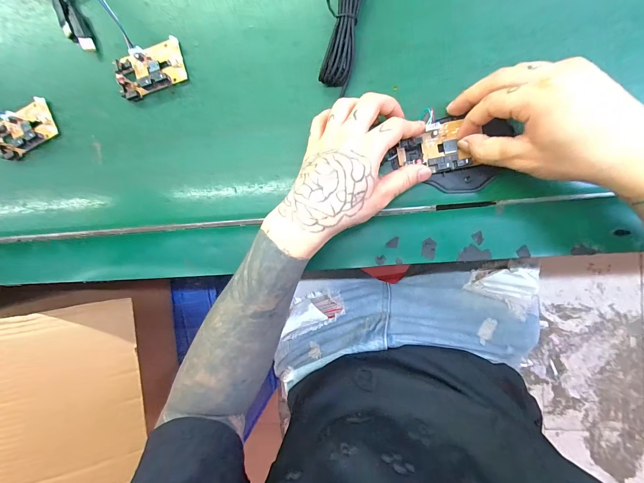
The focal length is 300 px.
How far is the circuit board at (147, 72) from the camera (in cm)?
31.8
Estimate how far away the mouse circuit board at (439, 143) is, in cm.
27.7
